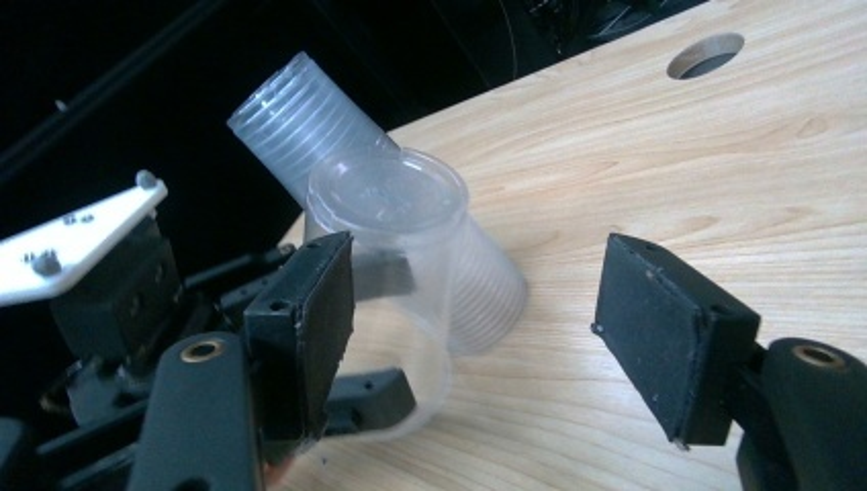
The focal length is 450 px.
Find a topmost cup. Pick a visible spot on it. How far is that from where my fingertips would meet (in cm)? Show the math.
Where the fingertips would meet: at (468, 270), depth ≈ 11.2 cm
Topmost cup: at (299, 123), depth ≈ 19.9 cm
Forward = object depth - fingertip depth = 19.9 - 11.2 = 8.7 cm
Right of the fingertips ≈ -6.9 cm
Down from the fingertips ≈ -6.1 cm
Total distance = sqrt(forward^2 + right^2 + down^2) = sqrt(8.7^2 + (-6.9)^2 + (-6.1)^2) = 12.7 cm
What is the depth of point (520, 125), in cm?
43.6
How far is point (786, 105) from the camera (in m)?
0.250
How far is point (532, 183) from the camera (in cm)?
35.7
